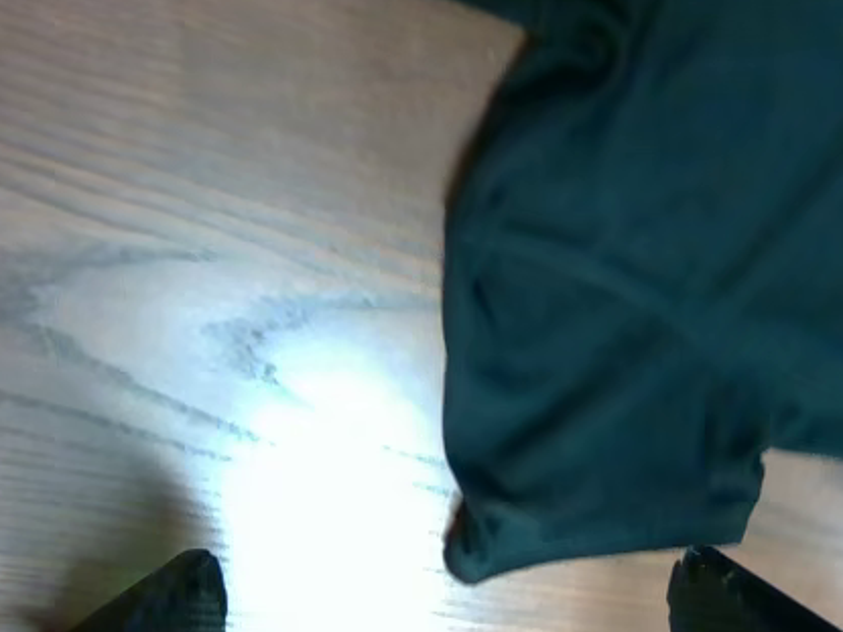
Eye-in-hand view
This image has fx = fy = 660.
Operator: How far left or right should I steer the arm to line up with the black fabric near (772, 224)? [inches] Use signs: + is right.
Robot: +5.7
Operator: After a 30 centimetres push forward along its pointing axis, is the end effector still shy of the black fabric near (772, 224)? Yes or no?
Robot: no
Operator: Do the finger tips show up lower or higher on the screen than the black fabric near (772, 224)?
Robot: lower
